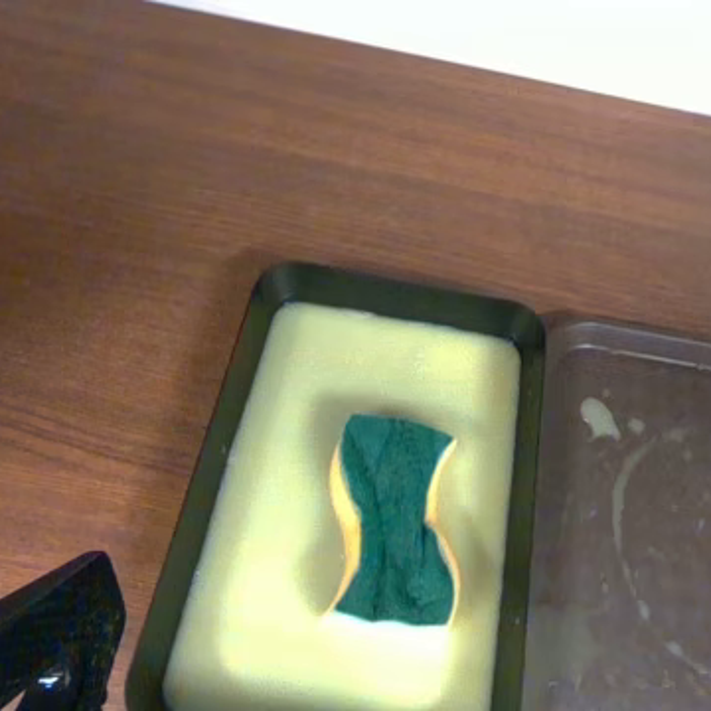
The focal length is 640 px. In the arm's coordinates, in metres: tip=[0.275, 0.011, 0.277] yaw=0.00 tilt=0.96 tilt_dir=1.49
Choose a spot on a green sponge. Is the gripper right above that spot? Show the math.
Green sponge: at (397, 516)
Spot straight below the gripper: (375, 672)
Gap right in the image ≈ 0.007 m
Gap up in the image ≈ 0.078 m
Image right, in the arm's axes = (cos(yaw), sin(yaw)) = (cos(0.00), sin(0.00)) = (1.000, 0.000)
Image up, in the arm's axes = (-sin(yaw), cos(yaw)) = (0.000, 1.000)
Move = gap right × image right + gap up × image up = 0.007 × (1.000, 0.000) + 0.078 × (0.000, 1.000) = (0.007, 0.078) m
Goal = tip + move = (0.275, 0.011) + (0.007, 0.078) = (0.282, 0.089) m
Length of the move = √(0.007² + 0.078²) = 0.078 m
Lined up (within 0.02 m)? 0.078 ≥ 0.02, so no
